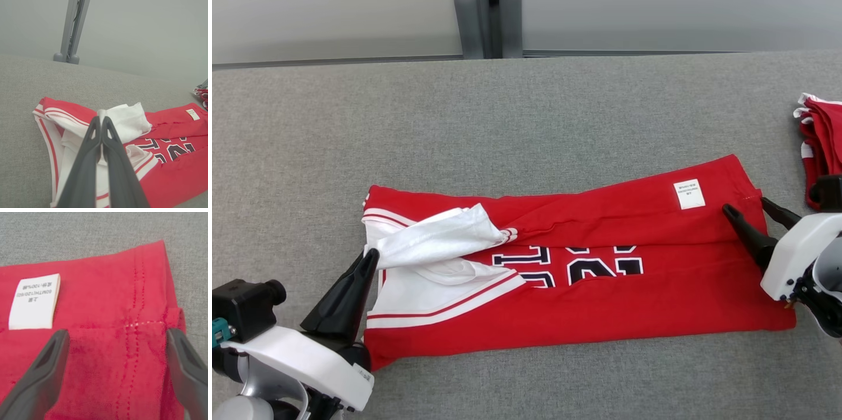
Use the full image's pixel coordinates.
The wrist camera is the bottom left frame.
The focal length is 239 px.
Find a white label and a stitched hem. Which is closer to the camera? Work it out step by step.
White label: at (34, 301), depth ~ 13.4 cm
Stitched hem: at (139, 325), depth ~ 11.3 cm
Compare the depths: 11.3 < 13.4
Closer: stitched hem
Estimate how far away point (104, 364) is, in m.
0.112
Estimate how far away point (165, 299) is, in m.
0.120
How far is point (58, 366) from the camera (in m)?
0.089
